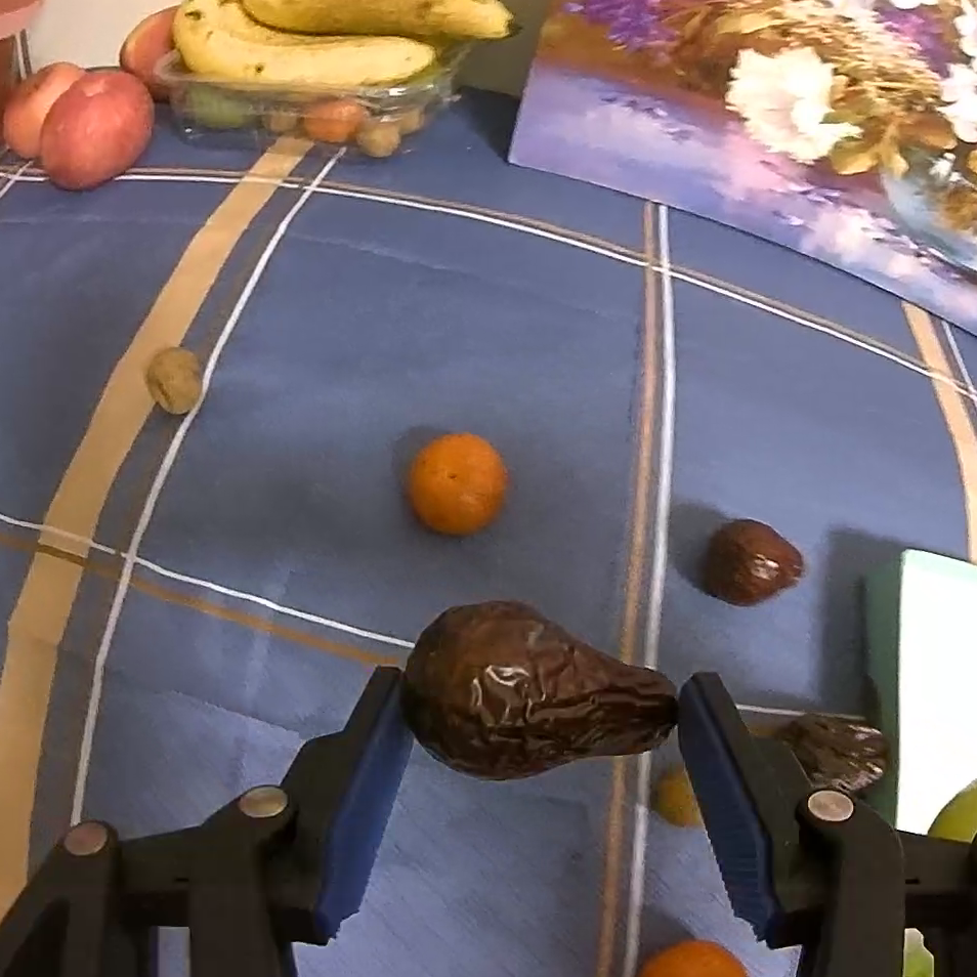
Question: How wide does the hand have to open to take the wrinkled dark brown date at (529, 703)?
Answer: around 2.9 centimeters

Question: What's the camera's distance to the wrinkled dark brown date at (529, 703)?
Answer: around 9.8 centimeters

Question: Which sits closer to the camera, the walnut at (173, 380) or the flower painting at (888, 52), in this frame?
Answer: the walnut

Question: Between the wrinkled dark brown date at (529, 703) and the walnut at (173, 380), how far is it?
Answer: around 20.3 centimeters

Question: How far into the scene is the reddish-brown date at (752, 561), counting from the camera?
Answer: around 22.8 centimeters

